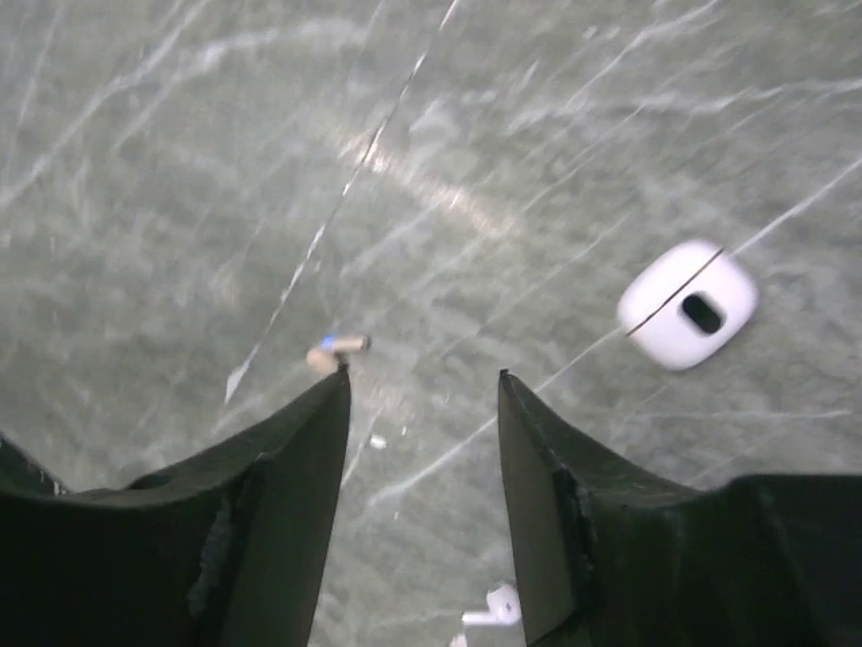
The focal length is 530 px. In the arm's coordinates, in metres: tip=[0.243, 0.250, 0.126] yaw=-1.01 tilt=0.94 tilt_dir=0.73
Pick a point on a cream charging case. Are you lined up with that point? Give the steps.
Cream charging case: pixel (692, 299)
Spot straight below the gripper: (485, 368)
Error right in the image: about 0.090 m
Error up in the image: about 0.029 m
Image right, in the arm's axes = (cos(yaw), sin(yaw)) = (cos(-1.01), sin(-1.01)) = (0.532, -0.847)
Image up, in the arm's axes = (-sin(yaw), cos(yaw)) = (0.847, 0.532)
Move = error right * image right + error up * image up = 0.090 * (0.532, -0.847) + 0.029 * (0.847, 0.532) = (0.072, -0.061) m
Target = tip + move = (0.243, 0.250) + (0.072, -0.061) = (0.315, 0.189) m
Length of the move = sqrt(0.072^2 + (-0.061)^2) = 0.094 m
Lined up (within 0.02 m)? 0.094 >= 0.02, so no
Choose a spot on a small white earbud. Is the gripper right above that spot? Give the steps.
Small white earbud: pixel (504, 605)
Spot straight below the gripper: (485, 368)
Error right in the image: about 0.009 m
Error up in the image: about -0.111 m
Image right, in the arm's axes = (cos(yaw), sin(yaw)) = (cos(-1.01), sin(-1.01)) = (0.532, -0.847)
Image up, in the arm's axes = (-sin(yaw), cos(yaw)) = (0.847, 0.532)
Move = error right * image right + error up * image up = 0.009 * (0.532, -0.847) + (-0.111) * (0.847, 0.532) = (-0.089, -0.067) m
Target = tip + move = (0.243, 0.250) + (-0.089, -0.067) = (0.154, 0.183) m
Length of the move = sqrt((-0.089)^2 + (-0.067)^2) = 0.111 m
Lined up (within 0.02 m)? 0.111 >= 0.02, so no
